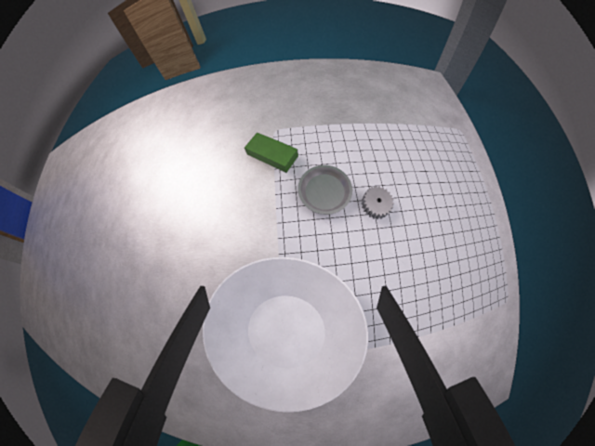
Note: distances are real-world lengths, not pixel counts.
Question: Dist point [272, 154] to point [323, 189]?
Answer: Around 0.101 m.

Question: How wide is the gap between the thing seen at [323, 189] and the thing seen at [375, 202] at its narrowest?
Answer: Around 0.018 m.

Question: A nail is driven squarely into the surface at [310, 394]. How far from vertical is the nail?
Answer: Around 45 deg.

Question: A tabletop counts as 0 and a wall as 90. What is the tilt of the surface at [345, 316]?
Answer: Around 44 deg.

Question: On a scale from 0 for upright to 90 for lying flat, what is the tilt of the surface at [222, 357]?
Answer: Around 45 deg.

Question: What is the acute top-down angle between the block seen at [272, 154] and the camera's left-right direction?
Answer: Around 31 deg.

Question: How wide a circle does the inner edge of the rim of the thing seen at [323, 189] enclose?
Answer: Around 0.077 m.

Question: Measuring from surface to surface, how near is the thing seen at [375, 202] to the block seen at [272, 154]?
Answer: Around 0.131 m.

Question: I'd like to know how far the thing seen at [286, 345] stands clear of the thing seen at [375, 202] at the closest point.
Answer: Around 0.116 m.

